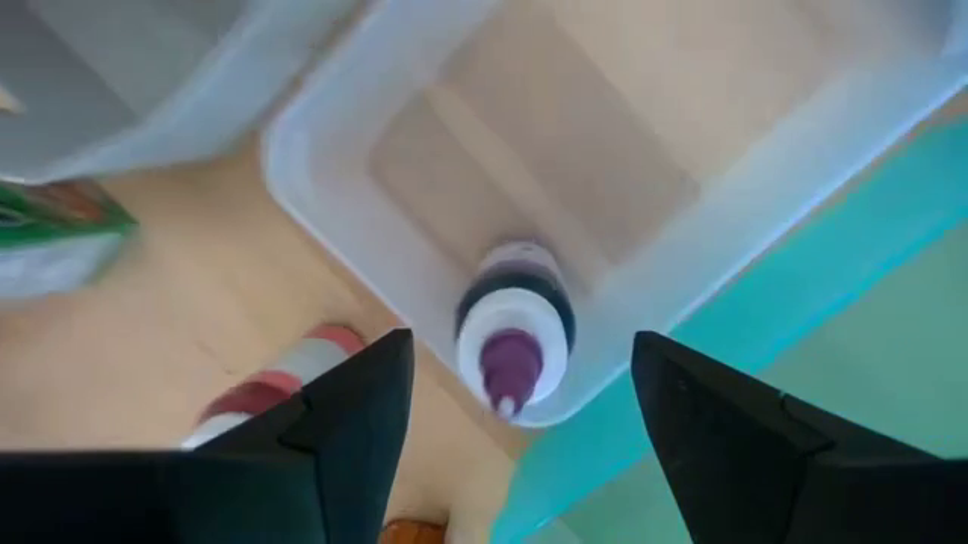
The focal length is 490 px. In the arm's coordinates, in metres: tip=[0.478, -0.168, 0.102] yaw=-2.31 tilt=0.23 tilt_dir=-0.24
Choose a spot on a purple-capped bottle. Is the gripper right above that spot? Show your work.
Purple-capped bottle: pixel (515, 345)
Spot straight below the gripper: (529, 347)
Gap right in the picture: about -0.003 m
Gap up in the picture: about 0.000 m
Picture right, in the arm's axes = (cos(yaw), sin(yaw)) = (cos(-2.31), sin(-2.31)) = (-0.674, -0.739)
Picture up, in the arm's axes = (-sin(yaw), cos(yaw)) = (0.739, -0.674)
Move = gap right * picture right + gap up * picture up = -0.003 * (-0.674, -0.739) + 0.000 * (0.739, -0.674) = (0.002, 0.002) m
Goal = tip + move = (0.478, -0.168) + (0.002, 0.002) = (0.480, -0.166) m
Distance to move = sqrt(0.002^2 + 0.002^2) = 0.003 m
Lined up (within 0.02 m)? 0.003 < 0.02, so yes
